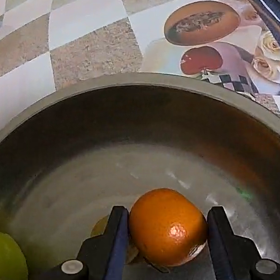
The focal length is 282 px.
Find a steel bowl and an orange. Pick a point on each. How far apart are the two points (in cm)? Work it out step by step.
Steel bowl: at (84, 131), depth ≈ 16.3 cm
Orange: at (169, 226), depth ≈ 10.7 cm
Difference across the image ≈ 6.4 cm
Depth difference = 16.3 - 10.7 = 5.6 cm
Total distance = √(difference across the image² + depth difference²) = √(6.4² + 5.6²) = 8.5 cm
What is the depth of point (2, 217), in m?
0.159
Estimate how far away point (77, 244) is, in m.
0.153
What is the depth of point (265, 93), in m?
0.162
